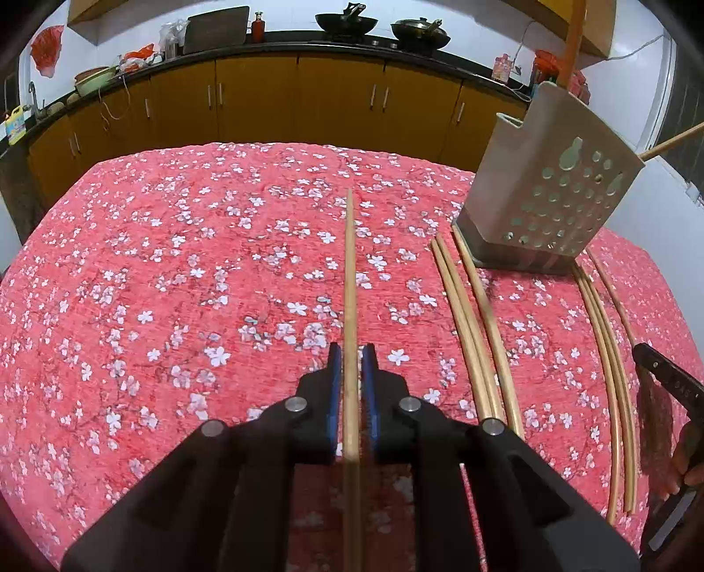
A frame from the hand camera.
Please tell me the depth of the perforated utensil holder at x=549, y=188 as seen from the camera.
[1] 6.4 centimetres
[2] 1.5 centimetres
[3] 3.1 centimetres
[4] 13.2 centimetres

[4]

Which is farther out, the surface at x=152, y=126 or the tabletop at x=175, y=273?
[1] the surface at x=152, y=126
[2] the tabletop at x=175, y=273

[1]

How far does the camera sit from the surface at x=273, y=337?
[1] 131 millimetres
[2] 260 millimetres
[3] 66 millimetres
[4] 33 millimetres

[1]

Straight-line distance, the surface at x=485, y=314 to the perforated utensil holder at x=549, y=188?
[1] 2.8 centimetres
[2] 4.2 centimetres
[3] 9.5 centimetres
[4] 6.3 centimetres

[3]

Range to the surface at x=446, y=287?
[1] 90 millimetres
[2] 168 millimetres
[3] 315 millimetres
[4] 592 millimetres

[2]

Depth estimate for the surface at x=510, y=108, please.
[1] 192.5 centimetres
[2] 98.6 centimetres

[2]

